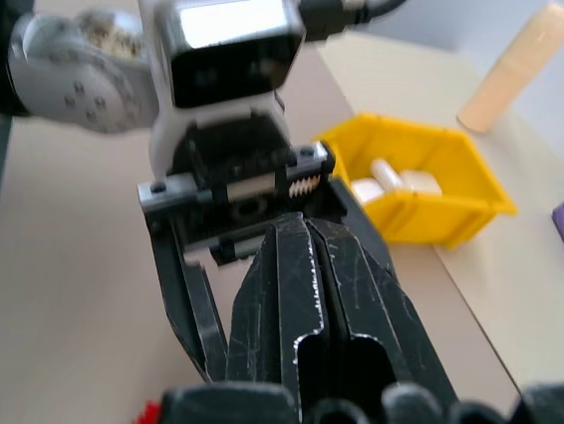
The range from the camera to pixel [189, 231] is 0.15 m.
Depth-wise, of pixel [43, 38] and pixel [430, 157], the nearer is pixel [43, 38].
From where the picture was taken, pixel [431, 269] is about 0.39 m away.
Pixel [48, 40] and pixel [224, 38] differ in depth, and the closer of them is pixel [224, 38].
The photo places pixel [471, 46] at a depth of 0.79 m.
